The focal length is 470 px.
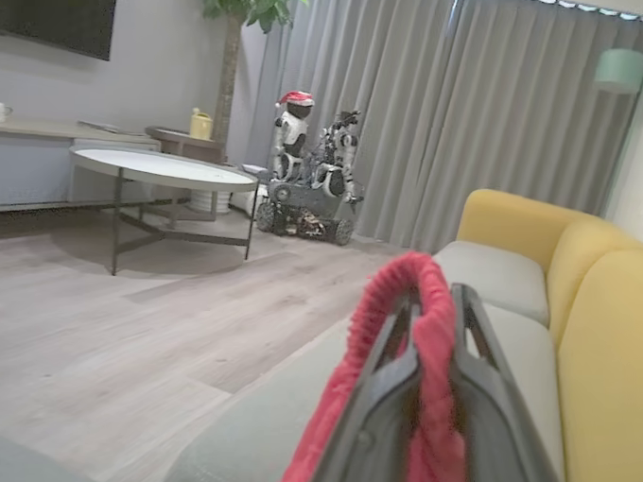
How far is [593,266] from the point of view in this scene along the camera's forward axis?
1263mm

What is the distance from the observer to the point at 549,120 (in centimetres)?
324.9

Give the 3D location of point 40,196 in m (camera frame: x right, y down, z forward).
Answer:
(-1.264, -0.200, 2.472)

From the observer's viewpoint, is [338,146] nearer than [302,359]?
No

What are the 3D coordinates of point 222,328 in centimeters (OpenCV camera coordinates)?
(-35.4, 32.6, 183.7)

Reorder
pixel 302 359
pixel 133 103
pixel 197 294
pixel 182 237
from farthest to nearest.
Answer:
pixel 133 103 → pixel 182 237 → pixel 197 294 → pixel 302 359

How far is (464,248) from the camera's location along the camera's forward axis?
2.41 meters

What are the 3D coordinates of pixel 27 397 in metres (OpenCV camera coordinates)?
(-0.706, 0.386, 1.292)

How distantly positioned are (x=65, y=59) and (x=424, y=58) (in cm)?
229.5

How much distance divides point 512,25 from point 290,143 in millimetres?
1884

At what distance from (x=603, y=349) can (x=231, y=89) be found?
3243mm

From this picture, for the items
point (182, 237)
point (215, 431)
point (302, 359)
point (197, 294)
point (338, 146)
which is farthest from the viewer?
point (338, 146)

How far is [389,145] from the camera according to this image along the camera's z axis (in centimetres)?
379.5

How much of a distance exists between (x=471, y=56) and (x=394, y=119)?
75.9 centimetres

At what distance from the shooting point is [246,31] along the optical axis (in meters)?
3.79

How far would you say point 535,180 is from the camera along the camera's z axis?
10.932ft

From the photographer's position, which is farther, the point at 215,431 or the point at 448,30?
the point at 448,30

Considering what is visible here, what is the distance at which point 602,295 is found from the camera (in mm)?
992

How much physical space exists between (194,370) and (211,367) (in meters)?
0.05

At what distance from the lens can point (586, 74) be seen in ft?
10.20

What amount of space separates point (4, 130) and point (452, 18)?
2.87 m

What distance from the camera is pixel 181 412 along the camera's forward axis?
1306mm

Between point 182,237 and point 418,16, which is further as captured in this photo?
point 418,16
